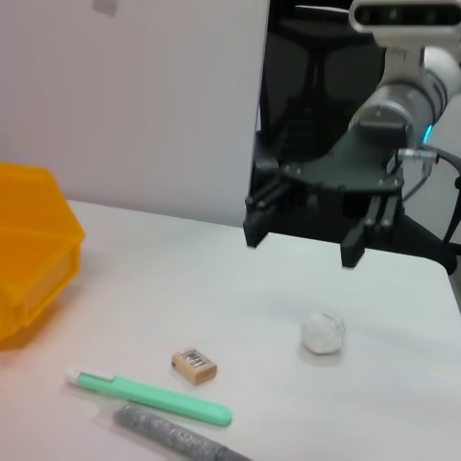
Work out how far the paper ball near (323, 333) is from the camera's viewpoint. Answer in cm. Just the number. 51.5
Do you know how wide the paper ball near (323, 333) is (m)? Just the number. 0.040
